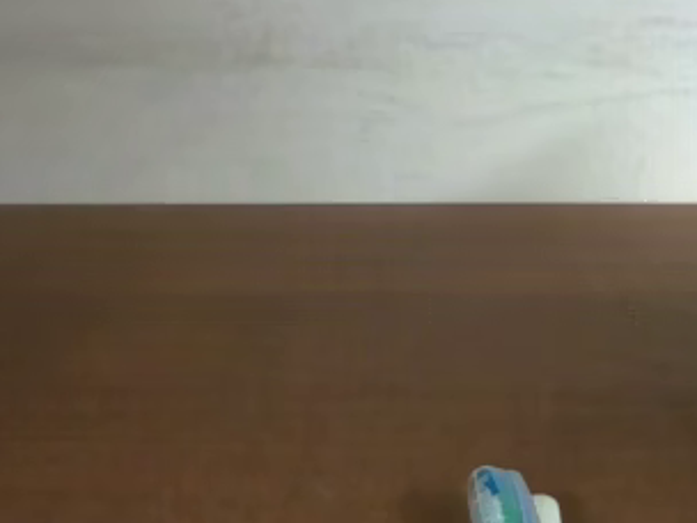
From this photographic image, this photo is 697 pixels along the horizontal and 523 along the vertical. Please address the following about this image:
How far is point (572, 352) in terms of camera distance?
42.4cm

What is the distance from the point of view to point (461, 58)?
0.58 m

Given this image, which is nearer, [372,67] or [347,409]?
[347,409]

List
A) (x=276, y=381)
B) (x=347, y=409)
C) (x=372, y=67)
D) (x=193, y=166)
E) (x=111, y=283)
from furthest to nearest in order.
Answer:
1. (x=193, y=166)
2. (x=372, y=67)
3. (x=111, y=283)
4. (x=276, y=381)
5. (x=347, y=409)

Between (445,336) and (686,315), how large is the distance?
0.508 ft

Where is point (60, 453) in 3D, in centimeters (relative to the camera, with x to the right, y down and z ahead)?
(-14.1, 9.5, 38.2)

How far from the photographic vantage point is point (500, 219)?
59.6 centimetres

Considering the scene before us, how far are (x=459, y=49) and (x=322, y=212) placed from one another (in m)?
0.17

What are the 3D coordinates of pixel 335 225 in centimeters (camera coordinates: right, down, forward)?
(-0.8, -2.8, 60.6)

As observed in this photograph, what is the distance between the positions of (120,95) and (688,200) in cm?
47.6

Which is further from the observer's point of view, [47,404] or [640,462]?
[47,404]

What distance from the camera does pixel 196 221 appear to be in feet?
2.06

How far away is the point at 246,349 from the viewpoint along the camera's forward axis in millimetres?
452

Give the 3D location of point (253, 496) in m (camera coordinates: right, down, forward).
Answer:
(-0.043, 0.108, 0.343)

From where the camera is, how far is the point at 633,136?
0.58m

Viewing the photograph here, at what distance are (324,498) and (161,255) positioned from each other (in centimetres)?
29.4

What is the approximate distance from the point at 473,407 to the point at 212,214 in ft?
1.08

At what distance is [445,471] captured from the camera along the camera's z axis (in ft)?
1.14

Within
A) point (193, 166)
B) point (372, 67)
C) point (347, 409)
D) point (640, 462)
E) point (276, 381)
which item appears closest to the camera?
point (640, 462)

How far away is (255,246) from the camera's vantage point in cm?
58.0

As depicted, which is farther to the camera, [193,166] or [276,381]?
[193,166]

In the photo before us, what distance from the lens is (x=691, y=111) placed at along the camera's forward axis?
0.57 metres
